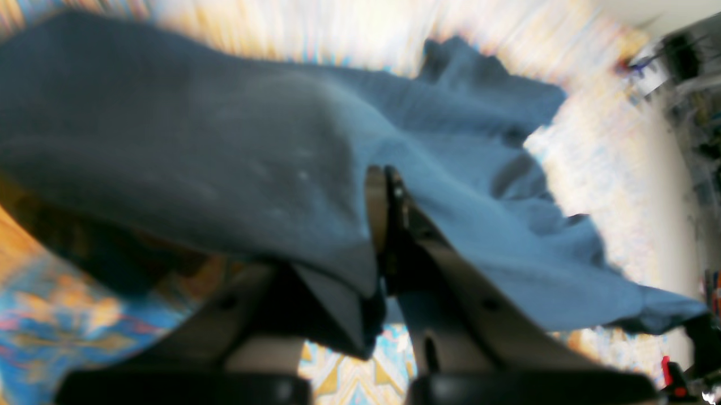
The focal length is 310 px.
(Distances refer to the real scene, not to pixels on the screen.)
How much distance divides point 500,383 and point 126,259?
0.648ft

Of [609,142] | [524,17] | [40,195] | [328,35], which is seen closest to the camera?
[40,195]

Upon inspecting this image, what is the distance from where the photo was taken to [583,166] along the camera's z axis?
0.528 m

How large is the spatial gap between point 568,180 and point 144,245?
1.828 ft

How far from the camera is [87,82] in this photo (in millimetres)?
161

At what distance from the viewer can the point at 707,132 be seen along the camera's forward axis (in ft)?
3.545

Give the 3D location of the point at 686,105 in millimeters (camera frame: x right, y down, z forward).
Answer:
(1147, -342, 1041)

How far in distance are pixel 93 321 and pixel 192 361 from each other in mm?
160

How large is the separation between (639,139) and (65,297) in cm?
102.5

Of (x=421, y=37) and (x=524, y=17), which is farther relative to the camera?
(x=524, y=17)

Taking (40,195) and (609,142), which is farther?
(609,142)

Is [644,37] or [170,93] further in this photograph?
[644,37]

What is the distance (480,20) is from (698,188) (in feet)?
3.933

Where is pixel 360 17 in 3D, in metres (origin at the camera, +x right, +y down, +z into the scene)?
(0.000, -0.168, 0.280)

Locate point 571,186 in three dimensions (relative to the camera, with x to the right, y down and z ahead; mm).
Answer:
(345, -26, 493)

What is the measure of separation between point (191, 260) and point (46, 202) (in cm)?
7.3

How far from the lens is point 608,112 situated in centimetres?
63.0

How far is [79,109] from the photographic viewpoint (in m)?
0.155

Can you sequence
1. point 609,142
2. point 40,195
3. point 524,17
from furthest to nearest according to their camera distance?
1. point 609,142
2. point 524,17
3. point 40,195

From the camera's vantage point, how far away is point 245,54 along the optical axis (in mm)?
222

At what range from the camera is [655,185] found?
0.753 m

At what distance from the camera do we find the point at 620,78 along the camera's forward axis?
2.299 feet

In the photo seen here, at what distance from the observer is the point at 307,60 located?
0.813 ft
